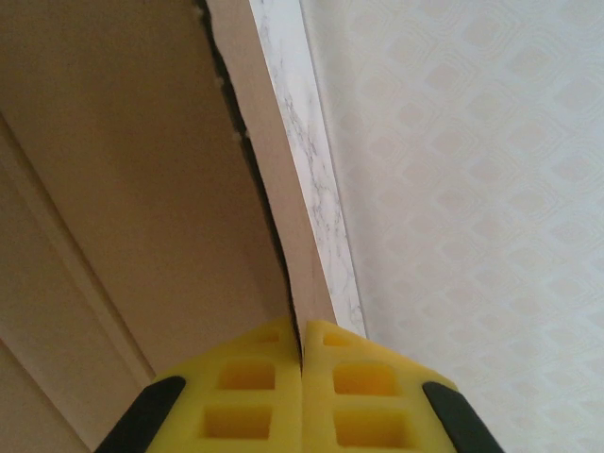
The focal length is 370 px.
- depth difference (the spot at pixel x=384, y=75 farther than the spot at pixel x=566, y=97): 7.4 centimeters
- distance camera to the pale patterned wall located at x=472, y=189: 38.3 centimeters
- the spot at pixel x=351, y=290 distance to camera: 47.8 centimeters
- the spot at pixel x=560, y=324 camera distance: 39.5 centimeters
